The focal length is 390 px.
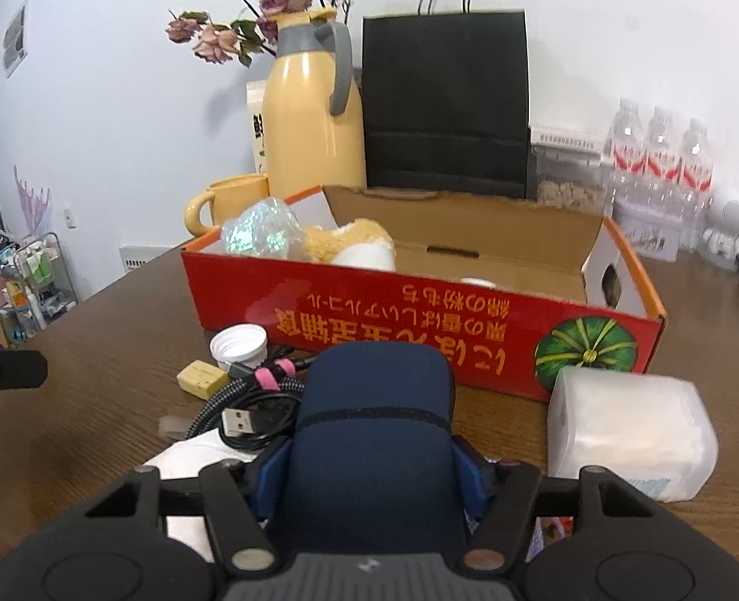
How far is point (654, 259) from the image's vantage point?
443 millimetres

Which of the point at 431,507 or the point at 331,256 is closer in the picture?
the point at 431,507

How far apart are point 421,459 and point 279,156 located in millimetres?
476

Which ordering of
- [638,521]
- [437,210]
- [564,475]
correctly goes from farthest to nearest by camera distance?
[437,210] → [564,475] → [638,521]

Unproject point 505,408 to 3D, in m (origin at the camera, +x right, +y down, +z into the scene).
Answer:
(0.079, 0.061, 0.213)

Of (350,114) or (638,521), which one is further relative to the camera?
(350,114)

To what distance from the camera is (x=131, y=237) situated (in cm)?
111.4

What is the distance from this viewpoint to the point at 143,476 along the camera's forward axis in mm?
75

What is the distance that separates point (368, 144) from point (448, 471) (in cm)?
57.3

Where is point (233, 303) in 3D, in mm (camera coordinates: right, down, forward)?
(-100, 1, 278)

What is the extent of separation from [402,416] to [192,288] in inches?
9.27

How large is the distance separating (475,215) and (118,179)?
1.138 meters

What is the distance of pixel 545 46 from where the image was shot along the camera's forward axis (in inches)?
19.57

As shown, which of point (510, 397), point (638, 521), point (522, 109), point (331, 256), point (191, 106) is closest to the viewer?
point (638, 521)

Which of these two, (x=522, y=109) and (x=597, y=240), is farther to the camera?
(x=522, y=109)

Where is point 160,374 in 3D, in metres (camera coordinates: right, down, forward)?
(-0.155, 0.051, 0.259)

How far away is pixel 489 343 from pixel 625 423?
0.088 m

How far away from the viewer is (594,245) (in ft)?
1.179

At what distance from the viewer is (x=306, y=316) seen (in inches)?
10.05

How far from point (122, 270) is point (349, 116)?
1.132m

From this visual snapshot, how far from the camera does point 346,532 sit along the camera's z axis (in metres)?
0.089

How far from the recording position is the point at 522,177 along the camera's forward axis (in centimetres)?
51.1

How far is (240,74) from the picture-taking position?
0.732 m
